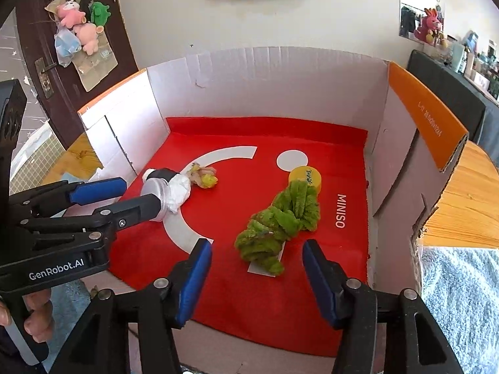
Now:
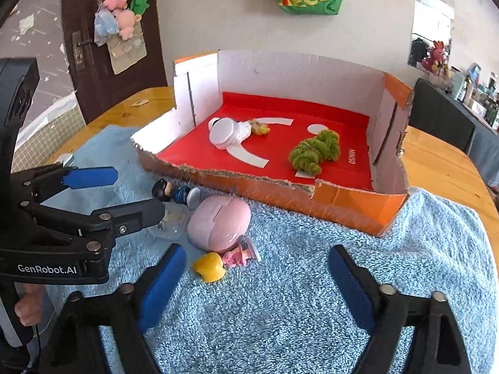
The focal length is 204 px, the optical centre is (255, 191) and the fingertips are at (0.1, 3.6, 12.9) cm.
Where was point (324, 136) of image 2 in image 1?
[293, 195]
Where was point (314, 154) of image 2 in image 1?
[271, 244]
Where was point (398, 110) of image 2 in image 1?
[422, 148]
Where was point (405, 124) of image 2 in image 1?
[440, 194]
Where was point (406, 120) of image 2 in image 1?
[442, 188]
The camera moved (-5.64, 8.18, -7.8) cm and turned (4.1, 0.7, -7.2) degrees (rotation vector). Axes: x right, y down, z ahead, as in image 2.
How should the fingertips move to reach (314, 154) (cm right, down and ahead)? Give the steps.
Match in image 1: (271, 244)
Lens distortion: small
With the camera's turn undone = (271, 244) rotated by (-4.1, -0.7, 7.2) degrees = (261, 261)
Disparity in y = 261 − 154 = 107 px
Pixels from centre = 261 − 191 = 70 px
Depth = (focal length × move down − pixels from centre × move ahead) / disparity = (204 × 8.18 − 70 × (-7.8)) / 107 = (1668.72 − (-546)) / 107 = 2214.72 / 107 = 20.7 cm
Right of the camera ≈ 6.2 cm
Down from the camera ≈ -3.9 cm
From the fingertips = (right, down, depth) − fingertips = (6.2, -3.9, 20.7) − (0.1, 3.6, 12.9) = (6.1, -7.5, 7.8) cm
Is that point where the fingertips would close? no
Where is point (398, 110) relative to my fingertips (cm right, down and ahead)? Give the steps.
Match in image 1: (422, 148)
Lens distortion: too large to triangulate
Estimated depth ≈ 16.5 cm
Right of the camera ≈ 15.3 cm
Down from the camera ≈ -8.7 cm
From the fingertips = (right, down, depth) − fingertips = (15.3, -8.7, 16.5) − (0.1, 3.6, 12.9) = (15.2, -12.3, 3.6) cm
Is that point where the fingertips would close? no
